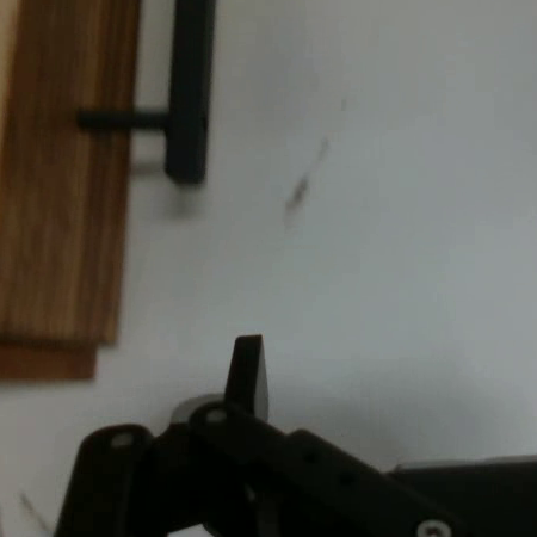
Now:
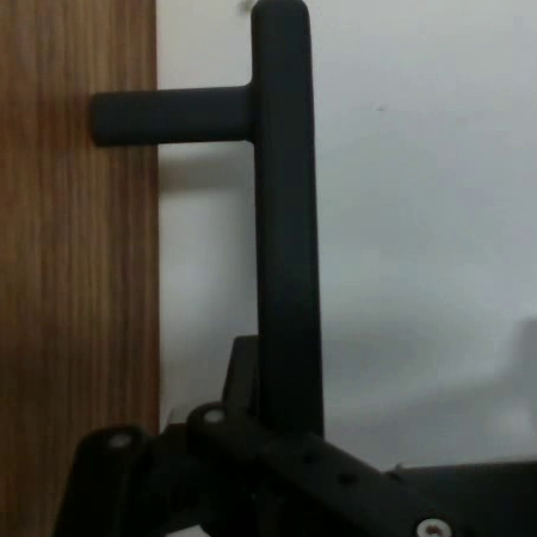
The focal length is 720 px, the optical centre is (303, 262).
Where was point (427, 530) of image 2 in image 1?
on the gripper
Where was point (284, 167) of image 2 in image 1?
out of view
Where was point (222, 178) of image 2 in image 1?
out of view
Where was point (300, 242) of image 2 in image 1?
out of view
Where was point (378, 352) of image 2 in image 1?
out of view
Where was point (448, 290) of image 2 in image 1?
out of view
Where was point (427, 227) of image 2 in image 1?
out of view
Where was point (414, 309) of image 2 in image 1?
out of view
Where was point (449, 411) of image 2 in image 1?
out of view
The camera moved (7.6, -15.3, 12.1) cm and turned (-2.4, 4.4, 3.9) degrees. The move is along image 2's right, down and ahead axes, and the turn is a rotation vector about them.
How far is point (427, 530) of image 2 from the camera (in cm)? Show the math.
Match in image 1: it moves with the camera, so can't triangulate
Estimated depth: about 9.6 cm
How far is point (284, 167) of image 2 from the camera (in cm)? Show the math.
Match in image 1: out of view, so can't triangulate
Estimated depth: about 16.0 cm
